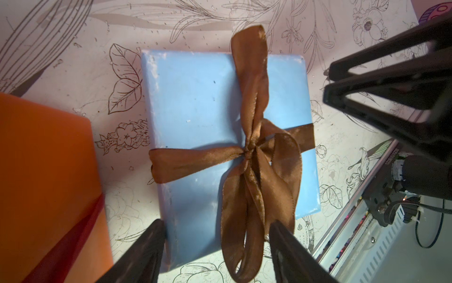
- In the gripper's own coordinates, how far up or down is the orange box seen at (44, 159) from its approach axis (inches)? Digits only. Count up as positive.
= 1.6
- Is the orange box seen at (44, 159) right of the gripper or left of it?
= left
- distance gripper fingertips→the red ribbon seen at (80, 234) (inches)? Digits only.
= 3.5
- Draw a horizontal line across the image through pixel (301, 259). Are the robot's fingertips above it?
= yes
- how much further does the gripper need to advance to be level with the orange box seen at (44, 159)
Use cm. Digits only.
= 0.9
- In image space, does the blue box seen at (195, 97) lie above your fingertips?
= yes
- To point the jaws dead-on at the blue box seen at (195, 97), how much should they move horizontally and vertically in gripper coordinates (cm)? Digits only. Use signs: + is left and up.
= 1.6, 6.3
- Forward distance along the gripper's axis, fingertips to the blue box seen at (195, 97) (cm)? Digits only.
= 4.2
